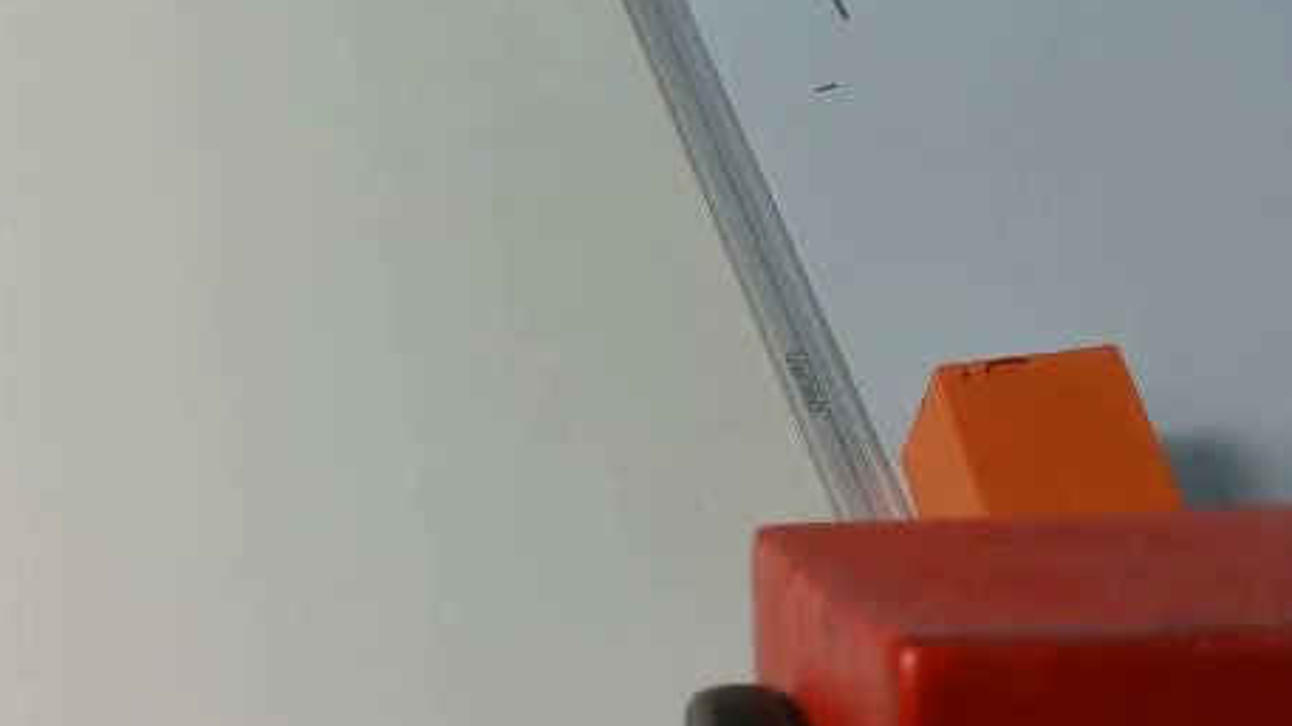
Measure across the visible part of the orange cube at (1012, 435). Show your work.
Physical size ≈ 6.5 cm
Edges: (906, 442), (1155, 426)
Size in the image = √((1155 − 906)² + (442 − 426)²) = 250 px
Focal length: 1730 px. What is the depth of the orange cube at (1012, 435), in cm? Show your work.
Depth = focal length × physical size ÷ size in the image = 1730 × 6.5 ÷ 250 = 45.0 cm
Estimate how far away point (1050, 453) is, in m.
0.429
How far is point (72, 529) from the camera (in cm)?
47.4
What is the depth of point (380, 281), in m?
0.523
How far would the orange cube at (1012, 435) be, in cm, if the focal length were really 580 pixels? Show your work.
Depth = focal length × physical size ÷ size in the image = 580 × 6.5 ÷ 250 = 15.1 cm
